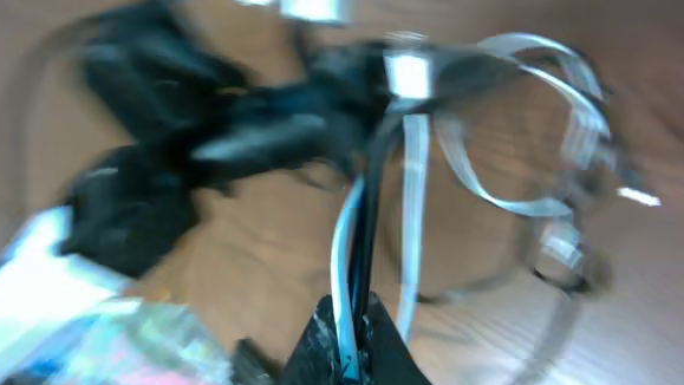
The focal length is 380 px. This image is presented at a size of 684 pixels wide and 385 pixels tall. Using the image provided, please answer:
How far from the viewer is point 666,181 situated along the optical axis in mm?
308

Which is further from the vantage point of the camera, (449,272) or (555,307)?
(449,272)

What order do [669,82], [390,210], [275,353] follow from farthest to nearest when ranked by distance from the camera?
[275,353], [390,210], [669,82]

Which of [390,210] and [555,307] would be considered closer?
[555,307]

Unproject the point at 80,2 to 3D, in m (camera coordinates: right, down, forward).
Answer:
(-0.539, -0.392, 0.782)

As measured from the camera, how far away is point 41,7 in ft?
2.476

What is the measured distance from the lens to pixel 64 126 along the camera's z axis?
2.622 ft

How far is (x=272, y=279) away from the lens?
0.717 m

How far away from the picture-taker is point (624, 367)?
1.009 feet

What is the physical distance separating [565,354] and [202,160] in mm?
347

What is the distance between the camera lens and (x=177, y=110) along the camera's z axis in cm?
21.6

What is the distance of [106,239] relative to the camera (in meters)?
0.226

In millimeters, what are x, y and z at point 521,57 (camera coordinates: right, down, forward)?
(198, -149, 419)

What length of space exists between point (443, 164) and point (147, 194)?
34.4 centimetres

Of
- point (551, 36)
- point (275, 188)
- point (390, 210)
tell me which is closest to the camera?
point (551, 36)

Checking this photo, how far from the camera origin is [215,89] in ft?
0.746

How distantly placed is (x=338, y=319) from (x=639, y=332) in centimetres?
33.7

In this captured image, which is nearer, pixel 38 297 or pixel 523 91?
pixel 38 297

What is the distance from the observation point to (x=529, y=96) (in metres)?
0.405

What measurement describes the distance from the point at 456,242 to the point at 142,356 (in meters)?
0.949

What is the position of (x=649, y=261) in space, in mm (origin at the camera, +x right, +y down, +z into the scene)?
(249, 56, 307)

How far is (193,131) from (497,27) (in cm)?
38.3

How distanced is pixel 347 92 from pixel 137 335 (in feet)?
3.419
